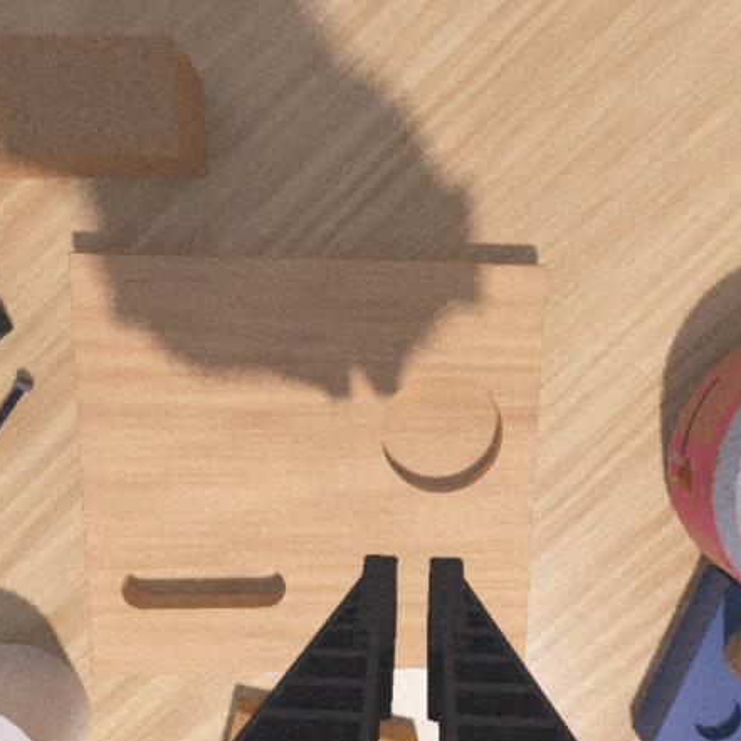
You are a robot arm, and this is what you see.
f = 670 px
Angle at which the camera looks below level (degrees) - 84 degrees
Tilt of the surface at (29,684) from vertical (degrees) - 0 degrees
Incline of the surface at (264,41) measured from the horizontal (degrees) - 0 degrees
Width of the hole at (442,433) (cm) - 4 cm
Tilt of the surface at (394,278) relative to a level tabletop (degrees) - 0 degrees
